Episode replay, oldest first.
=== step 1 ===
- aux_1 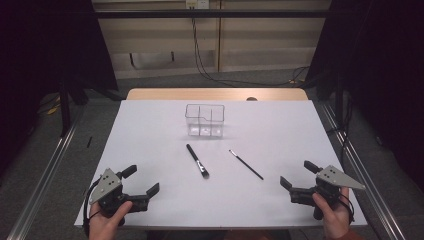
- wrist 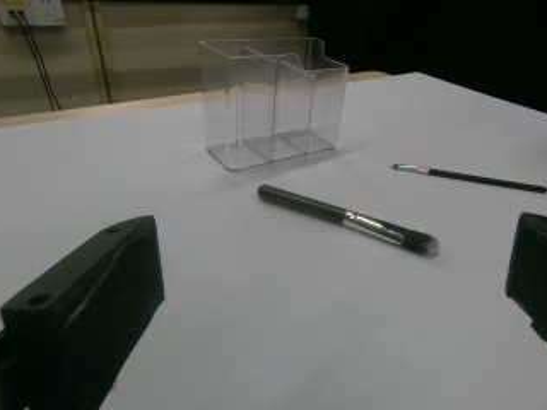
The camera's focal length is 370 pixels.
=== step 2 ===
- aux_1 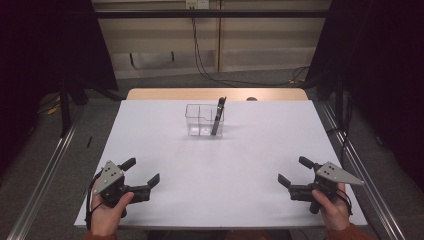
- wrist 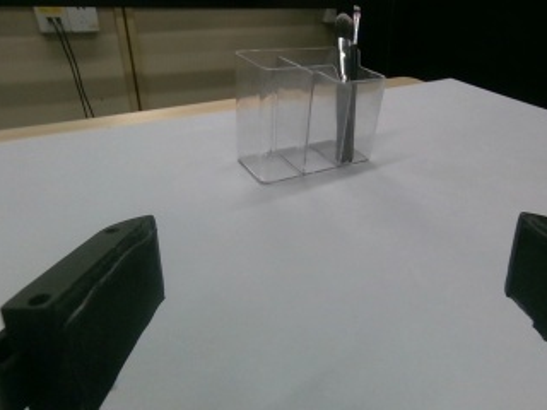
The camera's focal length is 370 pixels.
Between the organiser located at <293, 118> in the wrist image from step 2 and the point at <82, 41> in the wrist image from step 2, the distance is 1261 mm.
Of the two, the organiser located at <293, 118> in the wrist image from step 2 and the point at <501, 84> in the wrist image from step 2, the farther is the point at <501, 84> in the wrist image from step 2.
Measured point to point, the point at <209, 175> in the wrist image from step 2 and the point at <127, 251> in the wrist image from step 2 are 268 mm apart.
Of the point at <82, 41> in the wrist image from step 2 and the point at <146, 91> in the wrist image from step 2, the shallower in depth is the point at <82, 41> in the wrist image from step 2.
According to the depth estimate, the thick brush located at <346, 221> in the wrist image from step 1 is 277 mm from the camera.
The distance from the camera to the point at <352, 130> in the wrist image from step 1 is 441 mm.
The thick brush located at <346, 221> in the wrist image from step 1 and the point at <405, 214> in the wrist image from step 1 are 58 mm apart.
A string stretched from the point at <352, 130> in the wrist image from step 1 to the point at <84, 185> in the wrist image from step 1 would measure 290 mm.
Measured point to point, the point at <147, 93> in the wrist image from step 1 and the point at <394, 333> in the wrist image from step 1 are 1543 mm apart.
